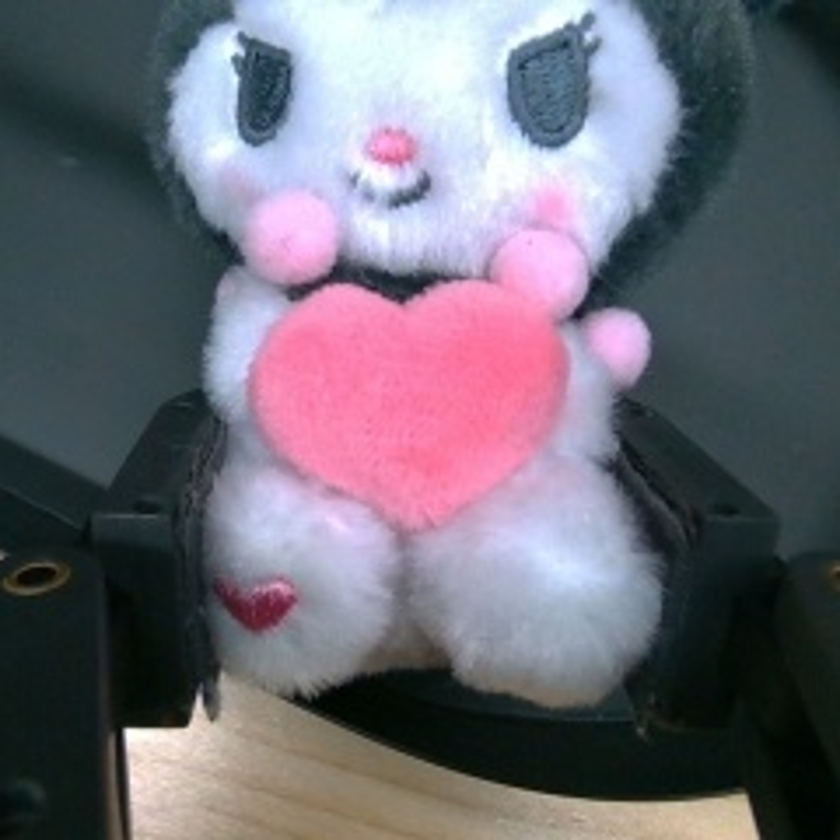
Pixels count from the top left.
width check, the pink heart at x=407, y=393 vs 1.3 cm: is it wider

Yes

